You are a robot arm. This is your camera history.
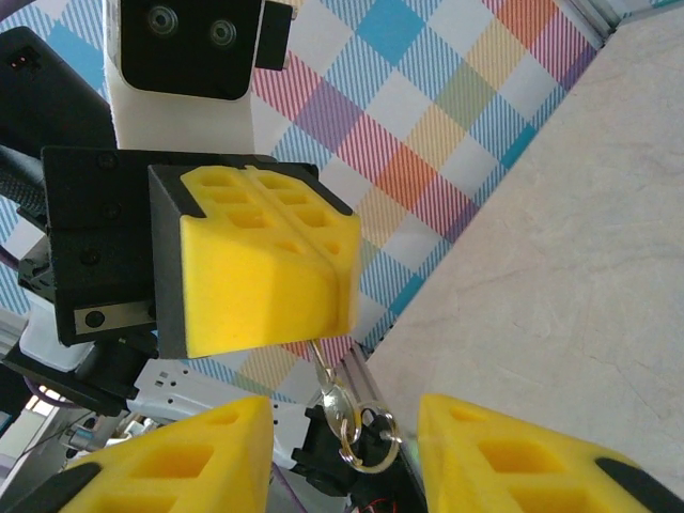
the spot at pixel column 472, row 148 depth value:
0.766 m
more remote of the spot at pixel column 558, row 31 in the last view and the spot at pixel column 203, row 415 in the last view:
The spot at pixel column 558, row 31 in the last view
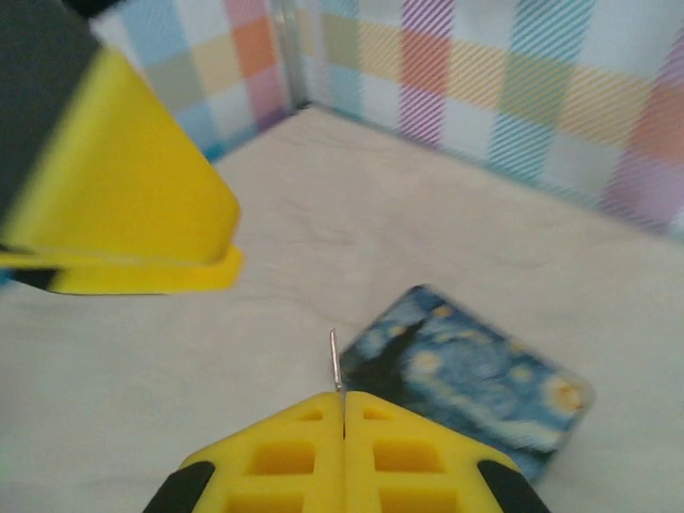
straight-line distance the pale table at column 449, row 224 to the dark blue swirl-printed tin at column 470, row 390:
0.286 m
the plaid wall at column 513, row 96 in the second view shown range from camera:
0.585 m
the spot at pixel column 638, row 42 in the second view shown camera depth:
0.455 m
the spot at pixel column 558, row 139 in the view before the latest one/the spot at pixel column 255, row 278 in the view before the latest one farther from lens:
The spot at pixel column 558, row 139 in the view before the latest one
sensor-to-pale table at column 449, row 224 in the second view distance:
0.575 m
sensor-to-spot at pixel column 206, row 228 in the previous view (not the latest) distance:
0.093 m
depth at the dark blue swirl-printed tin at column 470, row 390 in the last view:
0.337 m
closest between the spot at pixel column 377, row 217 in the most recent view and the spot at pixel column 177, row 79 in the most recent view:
The spot at pixel column 377, row 217 in the most recent view
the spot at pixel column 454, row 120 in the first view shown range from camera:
0.745 m
